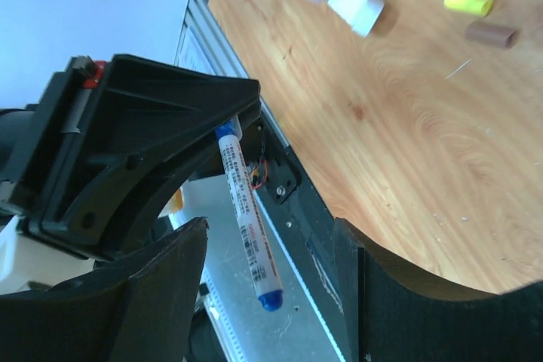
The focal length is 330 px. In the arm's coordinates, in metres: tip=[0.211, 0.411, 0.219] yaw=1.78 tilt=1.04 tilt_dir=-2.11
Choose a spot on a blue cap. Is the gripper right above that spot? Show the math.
Blue cap: at (271, 299)
Spot straight below the gripper: (462, 167)
Error right in the picture ≈ 0.013 m, ignoring height (the point only appears left of the landing spot because of the viewpoint)
Error up in the picture ≈ -0.029 m
Picture right, in the arm's axes = (cos(yaw), sin(yaw)) = (cos(1.78), sin(1.78)) = (-0.208, 0.978)
Picture up, in the arm's axes = (-sin(yaw), cos(yaw)) = (-0.978, -0.208)
Move = error right * picture right + error up * picture up = 0.013 * (-0.208, 0.978) + (-0.029) * (-0.978, -0.208) = (0.026, 0.019) m
Target = tip + move = (0.211, 0.411) + (0.026, 0.019) = (0.237, 0.430) m
Distance to move = sqrt(0.026^2 + 0.019^2) = 0.032 m
Lined up (within 0.02 m)? 0.032 >= 0.02, so no
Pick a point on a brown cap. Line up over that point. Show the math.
Brown cap: at (498, 35)
Spot straight below the gripper: (462, 167)
Error right in the picture ≈ 0.015 m
Error up in the picture ≈ 0.099 m
Picture right, in the arm's axes = (cos(yaw), sin(yaw)) = (cos(1.78), sin(1.78)) = (-0.208, 0.978)
Picture up, in the arm's axes = (-sin(yaw), cos(yaw)) = (-0.978, -0.208)
Move = error right * picture right + error up * picture up = 0.015 * (-0.208, 0.978) + 0.099 * (-0.978, -0.208) = (-0.100, -0.006) m
Target = tip + move = (0.211, 0.411) + (-0.100, -0.006) = (0.111, 0.405) m
Distance to move = sqrt((-0.100)^2 + (-0.006)^2) = 0.100 m
Already lined up (within 0.02 m)? 0.100 >= 0.02, so no
